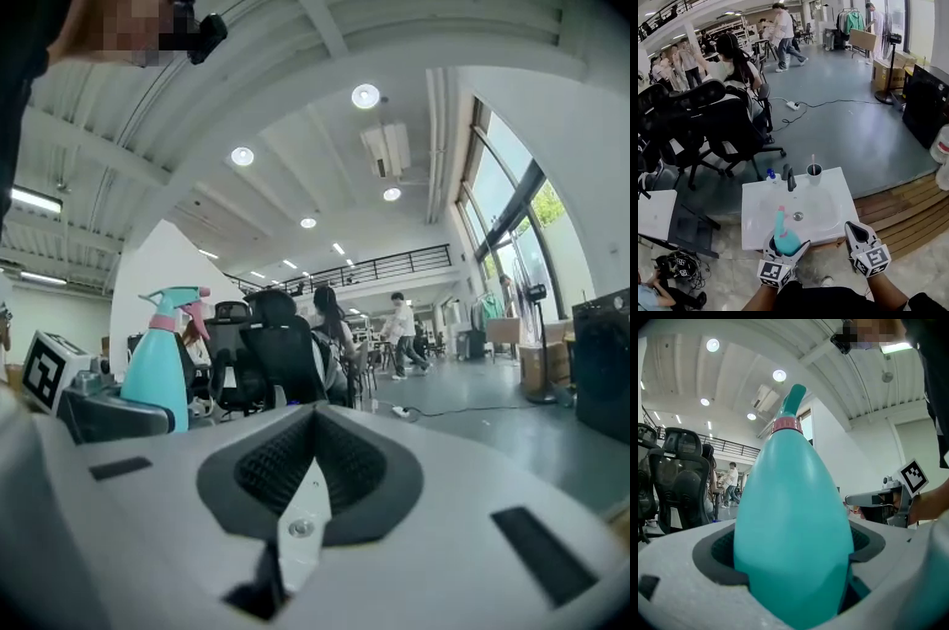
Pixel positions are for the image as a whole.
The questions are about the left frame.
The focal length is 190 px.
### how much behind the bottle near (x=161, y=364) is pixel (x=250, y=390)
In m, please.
1.19

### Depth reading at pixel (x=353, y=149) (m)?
3.81

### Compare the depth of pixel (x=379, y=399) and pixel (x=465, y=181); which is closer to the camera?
pixel (x=379, y=399)

